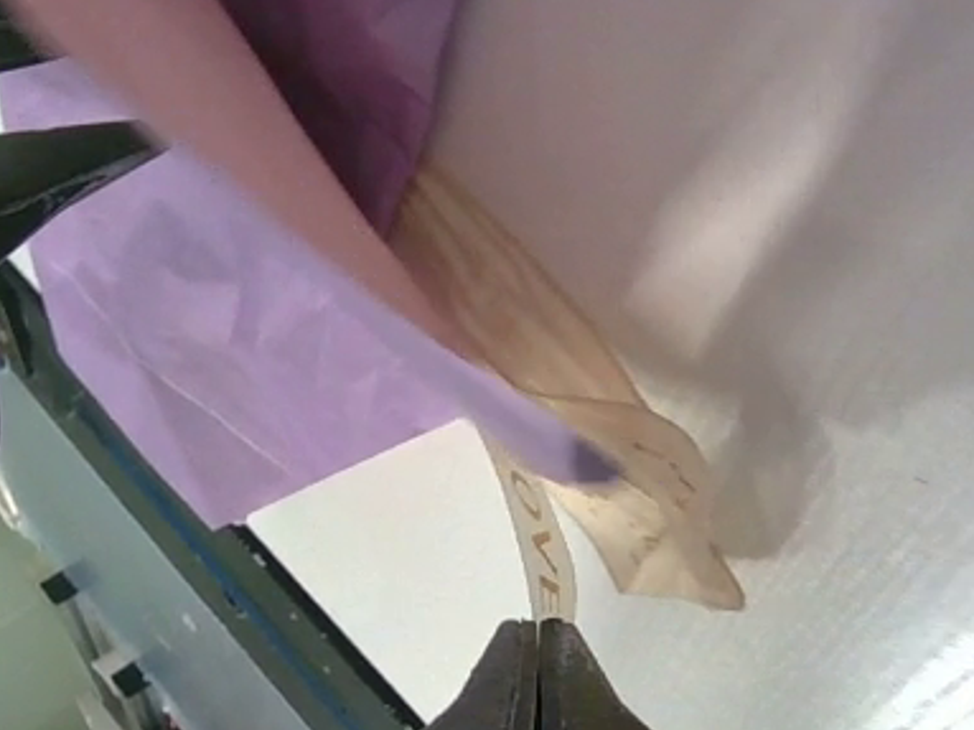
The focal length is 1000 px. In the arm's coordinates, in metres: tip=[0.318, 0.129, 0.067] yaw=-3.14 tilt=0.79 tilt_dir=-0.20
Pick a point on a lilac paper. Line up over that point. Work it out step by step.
Lilac paper: pixel (359, 24)
Spot straight below the gripper: (756, 451)
Error right in the picture: about -0.085 m
Error up in the picture: about 0.056 m
Picture right, in the arm's axes = (cos(yaw), sin(yaw)) = (cos(-3.14), sin(-3.14)) = (-1.000, -0.002)
Picture up, in the arm's axes = (-sin(yaw), cos(yaw)) = (0.002, -1.000)
Move = error right * picture right + error up * picture up = -0.085 * (-1.000, -0.002) + 0.056 * (0.002, -1.000) = (0.085, -0.056) m
New position = tip + move = (0.318, 0.129) + (0.085, -0.056) = (0.403, 0.073) m
Distance to move = sqrt(0.085^2 + (-0.056)^2) = 0.102 m
Already lined up (within 0.02 m)? 0.102 >= 0.02, so no
